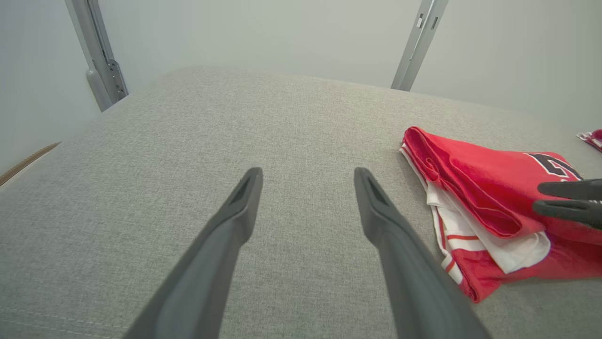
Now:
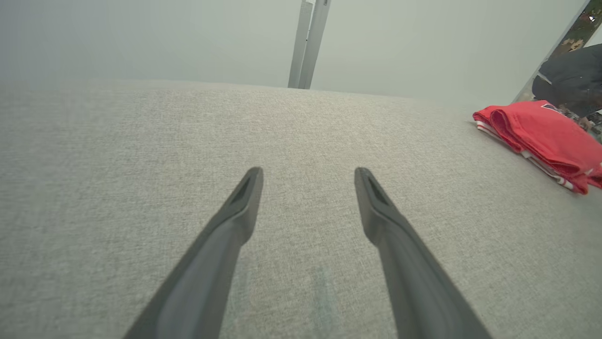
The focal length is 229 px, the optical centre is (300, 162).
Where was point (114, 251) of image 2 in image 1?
[328, 137]
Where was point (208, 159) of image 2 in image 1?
[359, 114]
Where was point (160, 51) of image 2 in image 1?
[301, 60]
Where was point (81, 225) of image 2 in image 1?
[312, 127]
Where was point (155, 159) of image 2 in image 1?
[334, 110]
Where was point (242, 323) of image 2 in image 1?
[385, 170]
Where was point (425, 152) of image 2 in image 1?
[505, 137]
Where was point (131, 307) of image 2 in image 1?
[340, 154]
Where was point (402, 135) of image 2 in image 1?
[488, 125]
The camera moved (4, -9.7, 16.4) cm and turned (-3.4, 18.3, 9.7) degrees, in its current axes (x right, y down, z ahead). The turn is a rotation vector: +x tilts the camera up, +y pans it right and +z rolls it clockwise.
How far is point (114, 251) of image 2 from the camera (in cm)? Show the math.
In image 1: (328, 137)
Lens distortion: small
With the camera's turn undone = (328, 137) rotated by (3.4, -18.3, -9.7) degrees = (248, 124)
Parallax in x = 248 - 114 = 134 px
Pixels from centre = 248 - 300 = -52 px
Depth = (focal length * move right - pixels from centre * move ahead) / parallax = (229 * 4 - (-52) * 16.4) / 134 = (916 - (-852.8)) / 134 = 1768.8 / 134 = 13.2 cm
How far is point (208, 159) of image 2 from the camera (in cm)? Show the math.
In image 1: (359, 114)
Lens distortion: small
With the camera's turn undone = (359, 114) rotated by (3.4, -18.3, -9.7) degrees = (275, 98)
Parallax in x = 275 - 208 = 67 px
Pixels from centre = 275 - 300 = -25 px
Depth = (focal length * move right - pixels from centre * move ahead) / parallax = (229 * 4 - (-25) * 16.4) / 67 = (916 - (-410)) / 67 = 1326 / 67 = 19.8 cm
